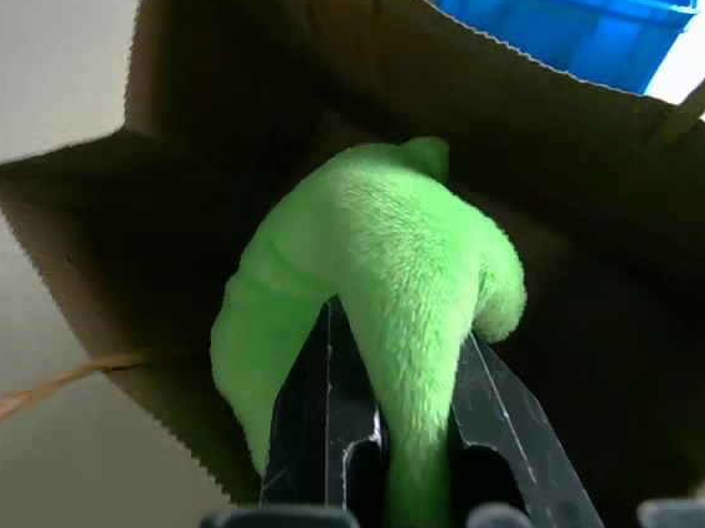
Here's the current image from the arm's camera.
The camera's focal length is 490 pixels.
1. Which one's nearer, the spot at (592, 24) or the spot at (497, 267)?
I'd say the spot at (497, 267).
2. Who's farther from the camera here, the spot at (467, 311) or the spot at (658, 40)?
The spot at (658, 40) is deeper.
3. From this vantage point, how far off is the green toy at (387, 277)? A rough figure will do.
That's 7 centimetres.
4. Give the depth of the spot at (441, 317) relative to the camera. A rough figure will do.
Maybe 6 centimetres.
